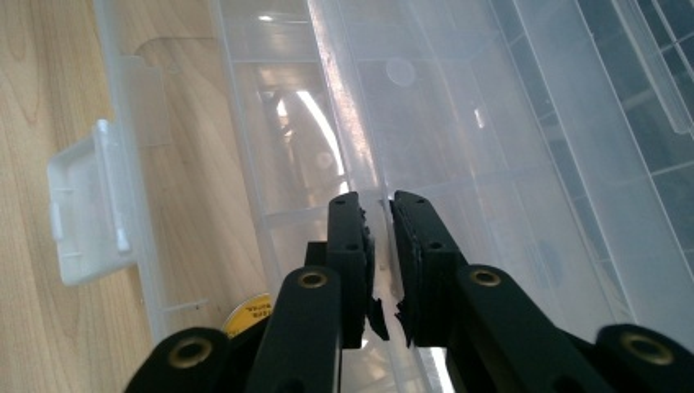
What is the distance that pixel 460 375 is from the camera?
0.218 ft

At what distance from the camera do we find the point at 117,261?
0.526ft

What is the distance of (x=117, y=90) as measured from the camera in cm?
16.7

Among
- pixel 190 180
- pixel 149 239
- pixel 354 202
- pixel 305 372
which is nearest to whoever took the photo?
pixel 305 372

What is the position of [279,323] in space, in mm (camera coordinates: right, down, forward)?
(-11, 21, 59)

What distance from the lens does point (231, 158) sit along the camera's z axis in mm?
278

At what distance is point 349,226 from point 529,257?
0.163 metres

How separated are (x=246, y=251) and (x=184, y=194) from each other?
61 mm

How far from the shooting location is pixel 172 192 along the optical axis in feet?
0.837

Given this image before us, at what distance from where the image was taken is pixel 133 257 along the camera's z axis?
157 millimetres

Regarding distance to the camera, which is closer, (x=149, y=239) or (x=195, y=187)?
(x=149, y=239)

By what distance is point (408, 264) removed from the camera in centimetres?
8.2

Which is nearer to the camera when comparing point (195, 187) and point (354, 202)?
point (354, 202)

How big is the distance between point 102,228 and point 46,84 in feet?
0.486

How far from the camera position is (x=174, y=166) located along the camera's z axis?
0.855 feet

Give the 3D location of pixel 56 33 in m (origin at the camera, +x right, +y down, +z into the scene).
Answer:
(-0.210, -0.118, 0.257)

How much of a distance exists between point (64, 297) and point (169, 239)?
66mm

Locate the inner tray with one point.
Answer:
(352, 140)
